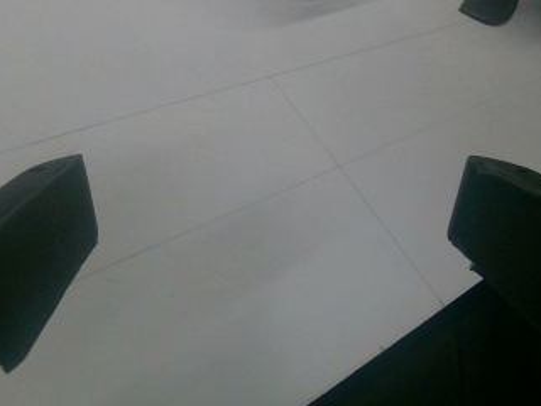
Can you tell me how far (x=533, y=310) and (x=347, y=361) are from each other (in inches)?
5.16

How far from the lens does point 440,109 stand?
31.1 centimetres

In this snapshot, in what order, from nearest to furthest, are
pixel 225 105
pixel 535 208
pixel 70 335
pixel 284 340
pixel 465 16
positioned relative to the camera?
pixel 535 208, pixel 70 335, pixel 284 340, pixel 225 105, pixel 465 16

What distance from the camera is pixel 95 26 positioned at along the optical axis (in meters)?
0.273

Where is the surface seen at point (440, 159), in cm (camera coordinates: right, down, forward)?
(12.7, -3.2, 28.2)

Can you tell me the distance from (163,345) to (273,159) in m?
0.133

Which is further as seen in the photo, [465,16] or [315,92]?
[465,16]

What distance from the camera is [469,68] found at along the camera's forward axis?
0.349 metres

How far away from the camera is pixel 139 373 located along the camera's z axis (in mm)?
166

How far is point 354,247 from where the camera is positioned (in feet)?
0.746

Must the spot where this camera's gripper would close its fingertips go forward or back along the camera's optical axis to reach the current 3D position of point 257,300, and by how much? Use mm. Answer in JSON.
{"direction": "forward", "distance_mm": 89}

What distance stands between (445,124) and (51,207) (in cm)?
30.4

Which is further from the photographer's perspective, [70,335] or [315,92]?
[315,92]

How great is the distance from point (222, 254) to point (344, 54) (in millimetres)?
214

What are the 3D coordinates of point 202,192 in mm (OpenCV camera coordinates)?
(-42, -7, 222)

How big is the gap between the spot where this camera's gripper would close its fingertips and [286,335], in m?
0.112

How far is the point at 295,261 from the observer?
0.700 ft

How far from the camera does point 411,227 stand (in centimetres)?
24.5

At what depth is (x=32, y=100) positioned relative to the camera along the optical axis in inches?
8.94

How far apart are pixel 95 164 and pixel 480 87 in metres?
0.329

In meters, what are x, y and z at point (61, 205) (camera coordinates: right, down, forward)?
(-0.043, 0.001, 0.073)

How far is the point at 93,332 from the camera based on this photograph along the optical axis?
0.558 feet

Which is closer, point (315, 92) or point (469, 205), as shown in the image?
point (469, 205)

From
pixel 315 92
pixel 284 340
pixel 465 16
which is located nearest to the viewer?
pixel 284 340

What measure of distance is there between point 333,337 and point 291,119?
0.152 m

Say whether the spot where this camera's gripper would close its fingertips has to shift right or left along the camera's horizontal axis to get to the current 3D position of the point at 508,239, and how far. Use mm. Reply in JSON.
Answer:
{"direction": "right", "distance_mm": 53}

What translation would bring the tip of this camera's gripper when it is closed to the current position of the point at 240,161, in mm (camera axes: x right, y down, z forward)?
(-18, -23, 132)
